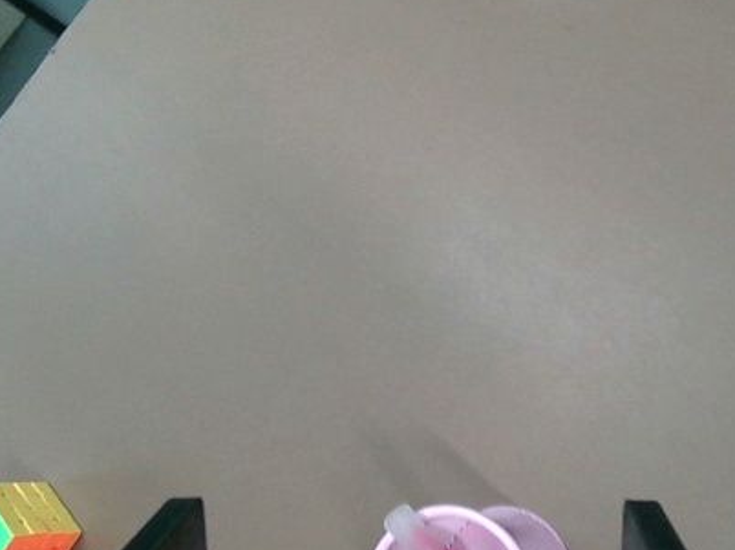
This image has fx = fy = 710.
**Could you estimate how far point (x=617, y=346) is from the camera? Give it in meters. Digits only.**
0.417

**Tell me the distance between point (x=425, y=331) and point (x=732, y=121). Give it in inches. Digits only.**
9.4

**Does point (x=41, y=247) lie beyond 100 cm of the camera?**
nope

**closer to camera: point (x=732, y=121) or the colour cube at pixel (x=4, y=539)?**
point (x=732, y=121)

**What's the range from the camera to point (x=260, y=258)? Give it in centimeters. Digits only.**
56.3

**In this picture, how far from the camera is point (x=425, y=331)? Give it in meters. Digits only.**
0.481

